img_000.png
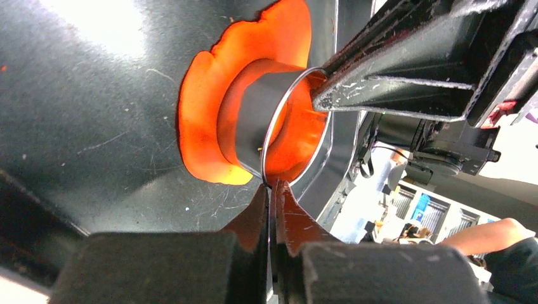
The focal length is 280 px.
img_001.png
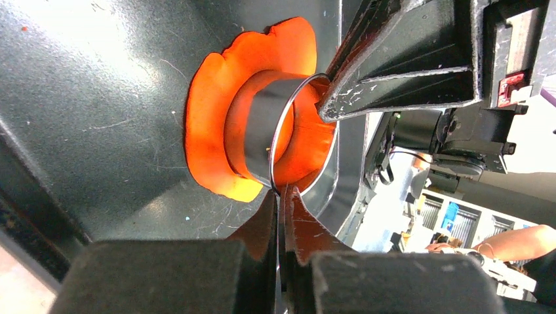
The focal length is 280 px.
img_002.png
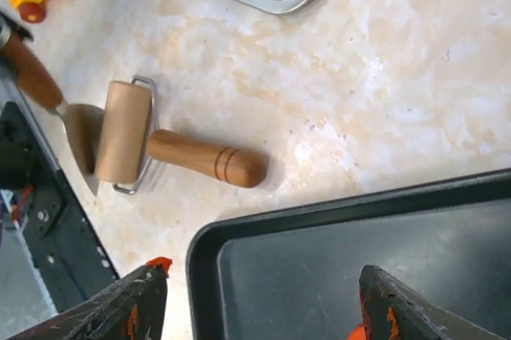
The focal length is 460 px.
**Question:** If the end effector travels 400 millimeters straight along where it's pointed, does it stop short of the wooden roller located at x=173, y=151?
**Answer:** Nope

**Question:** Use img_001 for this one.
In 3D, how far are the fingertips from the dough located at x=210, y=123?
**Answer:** About 51 millimeters

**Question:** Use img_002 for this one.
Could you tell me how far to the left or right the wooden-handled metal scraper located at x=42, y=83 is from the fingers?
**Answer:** Left by 164 millimeters

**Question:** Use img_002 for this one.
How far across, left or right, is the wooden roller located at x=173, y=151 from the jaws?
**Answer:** Left by 79 millimeters

